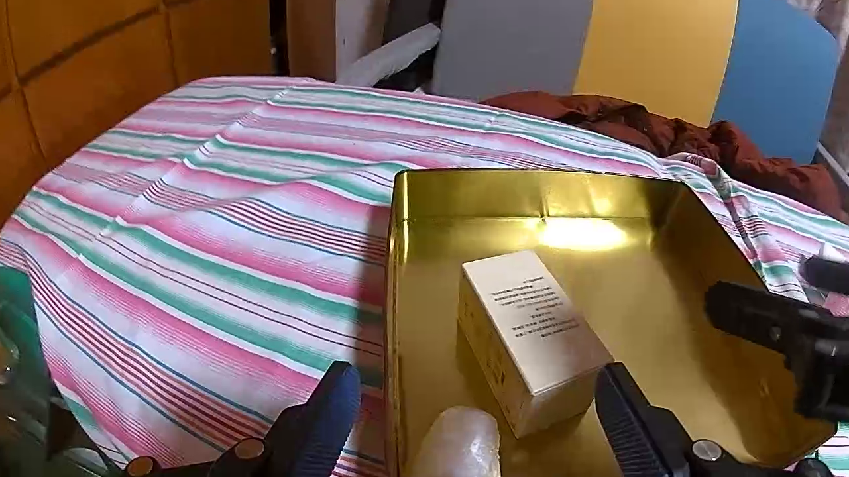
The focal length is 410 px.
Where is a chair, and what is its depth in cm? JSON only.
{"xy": [591, 18], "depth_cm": 85.8}
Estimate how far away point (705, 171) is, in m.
0.506
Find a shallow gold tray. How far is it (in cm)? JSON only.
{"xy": [704, 257], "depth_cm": 32.5}
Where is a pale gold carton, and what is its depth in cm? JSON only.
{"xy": [528, 343], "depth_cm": 20.1}
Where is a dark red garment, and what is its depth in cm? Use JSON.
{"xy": [672, 131], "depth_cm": 85.9}
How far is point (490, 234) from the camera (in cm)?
34.6
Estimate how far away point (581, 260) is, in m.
0.335
